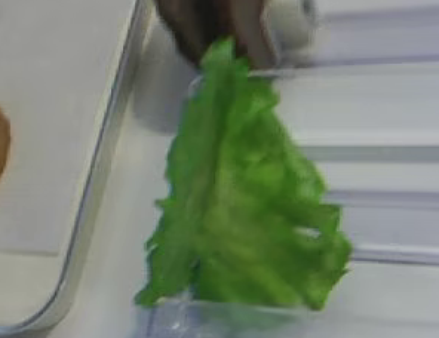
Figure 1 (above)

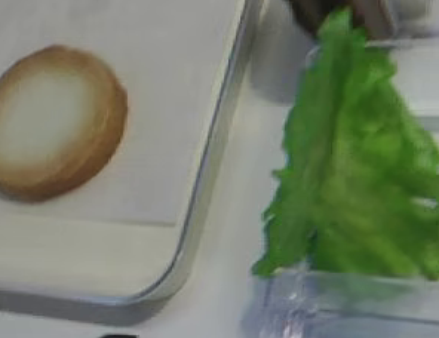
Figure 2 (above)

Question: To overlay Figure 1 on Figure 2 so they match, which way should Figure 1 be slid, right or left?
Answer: right

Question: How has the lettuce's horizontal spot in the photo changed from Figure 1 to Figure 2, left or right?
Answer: right

